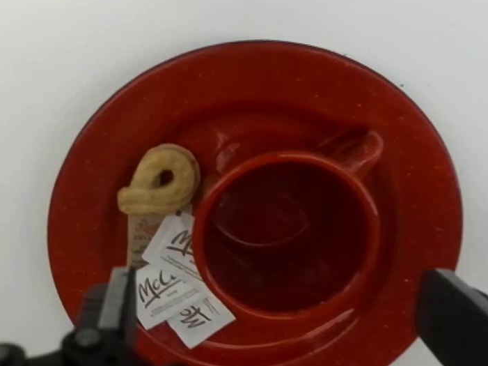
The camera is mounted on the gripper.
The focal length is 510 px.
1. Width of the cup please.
8.9 centimeters
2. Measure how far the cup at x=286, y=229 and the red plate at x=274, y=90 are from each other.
8.9 centimeters
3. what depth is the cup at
33.3 centimeters
